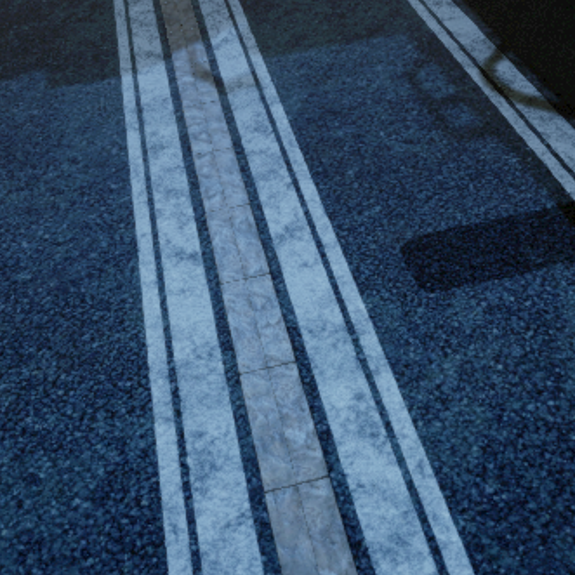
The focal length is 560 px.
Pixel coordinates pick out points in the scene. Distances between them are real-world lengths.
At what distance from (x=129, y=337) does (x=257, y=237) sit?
1.89m

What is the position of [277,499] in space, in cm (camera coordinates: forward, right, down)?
(429, -9, 173)

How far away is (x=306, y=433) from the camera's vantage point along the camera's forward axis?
4.70 metres

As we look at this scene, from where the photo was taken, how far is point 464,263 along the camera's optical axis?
19.8 feet

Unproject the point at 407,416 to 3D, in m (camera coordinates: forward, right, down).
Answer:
(4.76, 1.06, 1.15)

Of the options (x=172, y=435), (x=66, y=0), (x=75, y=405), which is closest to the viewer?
(x=172, y=435)

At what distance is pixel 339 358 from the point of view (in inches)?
208

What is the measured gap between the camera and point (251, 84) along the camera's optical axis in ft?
30.0

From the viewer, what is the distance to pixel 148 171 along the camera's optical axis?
777 cm

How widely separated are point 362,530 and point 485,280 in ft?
9.91

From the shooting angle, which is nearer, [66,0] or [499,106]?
[499,106]

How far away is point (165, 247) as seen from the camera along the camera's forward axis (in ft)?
21.9

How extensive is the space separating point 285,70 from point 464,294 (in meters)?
5.25

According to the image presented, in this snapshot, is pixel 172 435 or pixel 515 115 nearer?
pixel 172 435

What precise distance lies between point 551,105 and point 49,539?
8.06 m

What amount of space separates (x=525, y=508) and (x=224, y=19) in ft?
31.6

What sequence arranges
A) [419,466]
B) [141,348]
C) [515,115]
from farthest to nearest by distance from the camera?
[515,115], [141,348], [419,466]

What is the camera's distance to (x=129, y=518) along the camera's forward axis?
432 centimetres

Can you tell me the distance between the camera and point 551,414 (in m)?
4.63

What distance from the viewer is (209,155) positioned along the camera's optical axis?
310 inches

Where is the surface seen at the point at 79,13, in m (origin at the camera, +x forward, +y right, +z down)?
(11.52, -3.78, -4.85)

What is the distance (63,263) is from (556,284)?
540 centimetres
